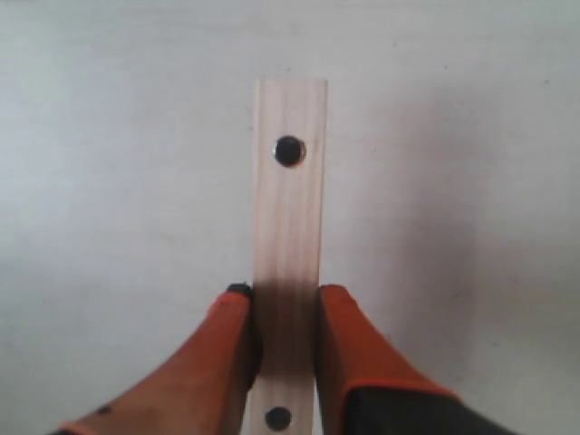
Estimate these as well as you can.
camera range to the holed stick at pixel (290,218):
10.0 cm
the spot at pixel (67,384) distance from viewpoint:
18.2 cm
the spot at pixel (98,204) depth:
17.0 cm
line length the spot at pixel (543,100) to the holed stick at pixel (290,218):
11.0 cm
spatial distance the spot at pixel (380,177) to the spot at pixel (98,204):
10.6 cm
